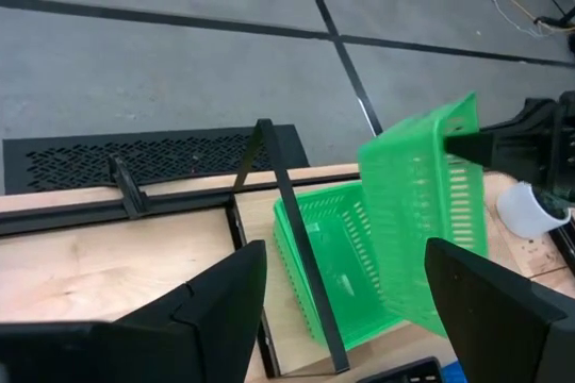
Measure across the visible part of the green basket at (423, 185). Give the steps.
True size ~ 9.3 cm
Edge pixels: (372, 222), (482, 211)
Apparent size = sqrt((482 - 372)**2 + (222 - 211)**2) = 111 px
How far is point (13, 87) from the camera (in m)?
1.233
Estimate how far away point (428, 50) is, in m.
2.621
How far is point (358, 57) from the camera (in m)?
2.208
